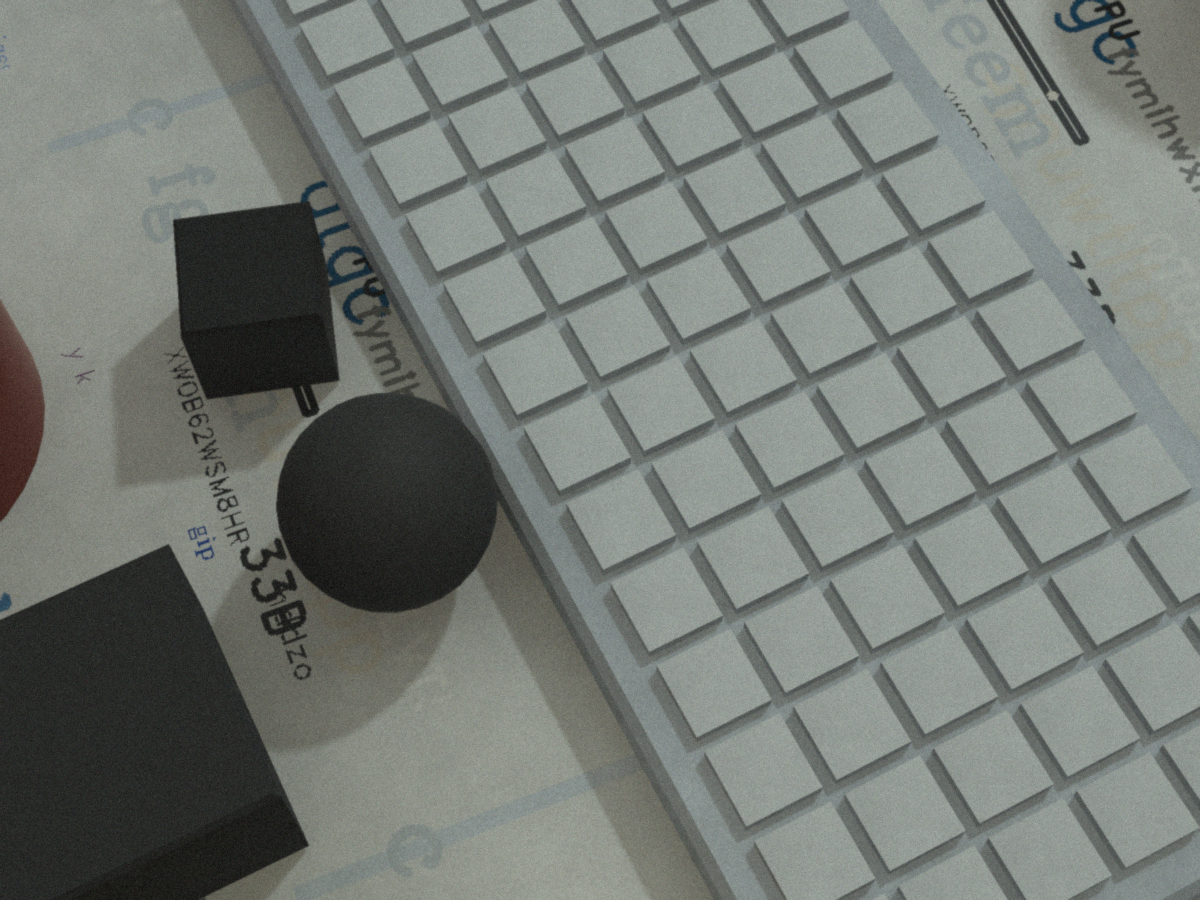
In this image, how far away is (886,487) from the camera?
0.384m

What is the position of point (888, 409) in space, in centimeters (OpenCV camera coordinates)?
(5.8, -0.8, 39.2)

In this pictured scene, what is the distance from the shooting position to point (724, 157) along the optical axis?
1.386 feet

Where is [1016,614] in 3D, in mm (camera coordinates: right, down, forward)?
(80, 31, 372)

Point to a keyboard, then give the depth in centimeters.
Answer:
(789, 430), 39.0 centimeters

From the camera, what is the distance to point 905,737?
14.23 inches

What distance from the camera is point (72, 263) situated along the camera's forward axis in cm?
42.9

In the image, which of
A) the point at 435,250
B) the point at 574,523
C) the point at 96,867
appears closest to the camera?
the point at 96,867

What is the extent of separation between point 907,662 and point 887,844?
3.5cm

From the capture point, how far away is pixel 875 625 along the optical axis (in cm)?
37.1

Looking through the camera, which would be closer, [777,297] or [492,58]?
[777,297]

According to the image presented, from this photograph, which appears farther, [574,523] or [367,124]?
[367,124]

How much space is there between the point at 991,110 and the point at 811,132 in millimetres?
50

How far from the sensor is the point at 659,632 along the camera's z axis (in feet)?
1.218

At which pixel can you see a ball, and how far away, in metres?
(386, 502), 0.358 metres

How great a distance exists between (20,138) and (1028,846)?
0.885 feet

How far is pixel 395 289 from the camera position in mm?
410

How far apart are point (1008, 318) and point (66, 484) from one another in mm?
198

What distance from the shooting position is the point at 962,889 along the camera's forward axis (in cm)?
34.9
